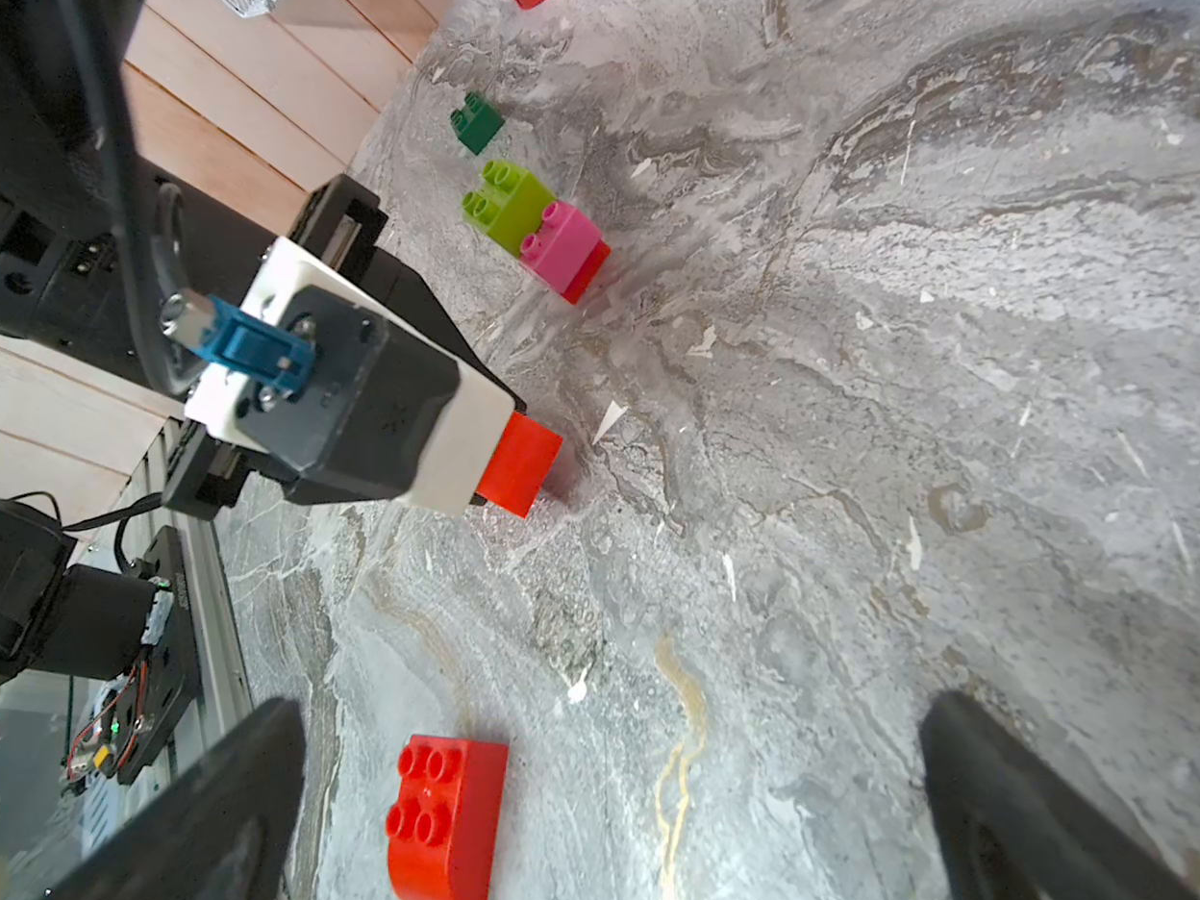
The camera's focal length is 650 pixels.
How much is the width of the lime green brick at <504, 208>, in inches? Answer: 1.3 inches
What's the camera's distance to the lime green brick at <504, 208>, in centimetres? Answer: 28.7 centimetres
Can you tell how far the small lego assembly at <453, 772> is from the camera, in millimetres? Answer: 216 millimetres
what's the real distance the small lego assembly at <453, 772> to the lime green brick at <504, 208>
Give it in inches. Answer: 8.1 inches
